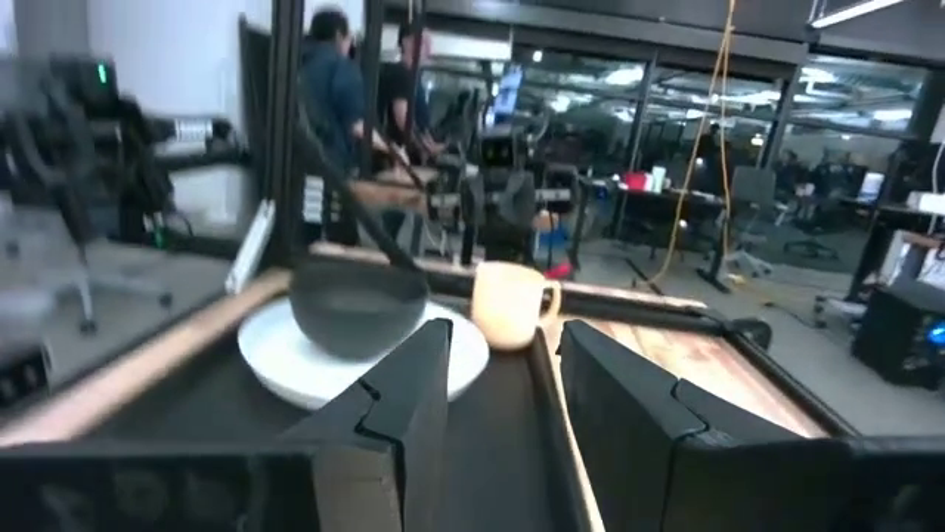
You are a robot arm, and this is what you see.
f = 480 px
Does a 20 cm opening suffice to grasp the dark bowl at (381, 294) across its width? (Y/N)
Y
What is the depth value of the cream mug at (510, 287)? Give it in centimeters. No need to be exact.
It's roughly 57 cm from the lens.
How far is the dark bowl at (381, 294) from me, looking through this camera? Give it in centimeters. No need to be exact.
It's 57 cm away.
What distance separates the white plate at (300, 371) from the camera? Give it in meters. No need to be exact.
Maybe 0.47 m.
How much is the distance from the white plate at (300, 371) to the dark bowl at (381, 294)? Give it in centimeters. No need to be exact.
Approximately 14 cm.
